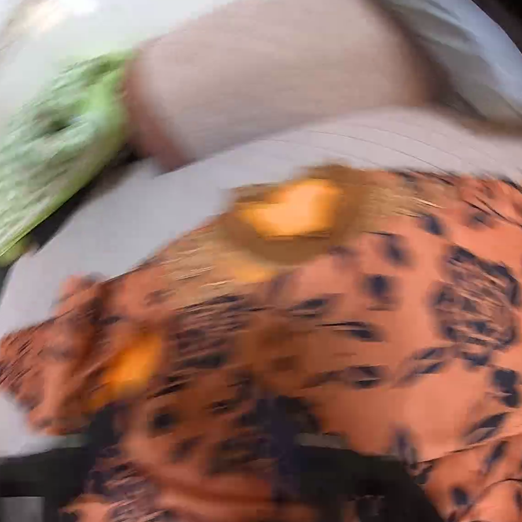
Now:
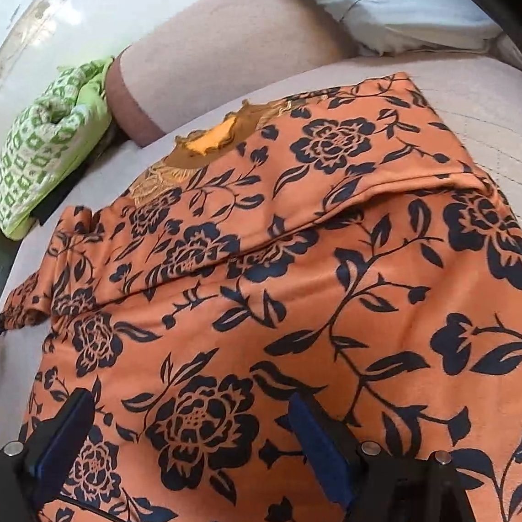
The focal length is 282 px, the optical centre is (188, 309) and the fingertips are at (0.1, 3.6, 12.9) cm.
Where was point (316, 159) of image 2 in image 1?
[458, 337]
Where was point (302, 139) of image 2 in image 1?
[439, 285]
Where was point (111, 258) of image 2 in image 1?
[142, 388]
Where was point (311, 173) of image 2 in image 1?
[452, 368]
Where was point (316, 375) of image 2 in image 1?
out of view
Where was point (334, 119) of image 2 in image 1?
[475, 255]
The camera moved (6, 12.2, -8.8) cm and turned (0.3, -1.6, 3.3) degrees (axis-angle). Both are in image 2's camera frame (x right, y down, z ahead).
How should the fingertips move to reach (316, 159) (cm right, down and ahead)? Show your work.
In image 1: (458, 337)
Lens distortion: too large to triangulate
Depth by eye ~ 17.8 cm
Right of the camera ~ 9.9 cm
Down from the camera ~ -11.5 cm
Offset = (right, down, depth) - fingertips = (9.9, -11.5, 17.8) - (0.1, 3.6, 12.9) = (9.8, -15.1, 4.9) cm
Between the fingers? no
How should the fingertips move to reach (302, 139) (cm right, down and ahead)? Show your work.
In image 1: (439, 285)
Lens distortion: too large to triangulate
Depth by eye ~ 19.4 cm
Right of the camera ~ 9.8 cm
Down from the camera ~ -14.5 cm
Offset = (right, down, depth) - fingertips = (9.8, -14.5, 19.4) - (0.1, 3.6, 12.9) = (9.7, -18.1, 6.5) cm
Between the fingers? no
